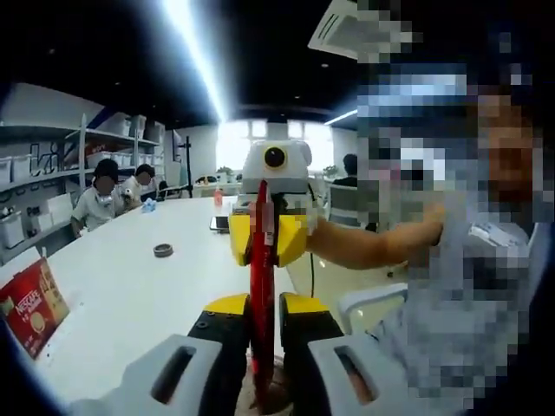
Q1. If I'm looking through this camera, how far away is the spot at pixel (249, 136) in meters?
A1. Roughly 4.61 meters

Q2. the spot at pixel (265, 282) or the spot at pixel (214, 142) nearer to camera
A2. The spot at pixel (265, 282)

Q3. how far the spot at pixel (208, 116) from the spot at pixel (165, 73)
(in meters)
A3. Roughly 2.48 meters

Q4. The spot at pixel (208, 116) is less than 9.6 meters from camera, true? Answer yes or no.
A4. Yes

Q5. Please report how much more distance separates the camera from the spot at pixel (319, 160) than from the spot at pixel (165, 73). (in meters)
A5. Roughly 2.93 meters

